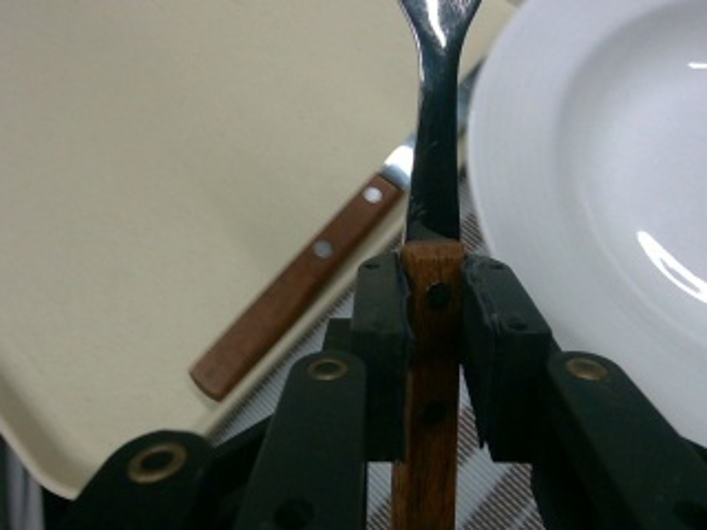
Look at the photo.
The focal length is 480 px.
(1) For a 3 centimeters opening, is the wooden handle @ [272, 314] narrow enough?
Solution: Yep.
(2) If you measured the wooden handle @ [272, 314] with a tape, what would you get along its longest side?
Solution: About 10 centimeters.
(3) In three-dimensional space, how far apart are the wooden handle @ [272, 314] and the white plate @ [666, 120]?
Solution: About 16 centimeters.
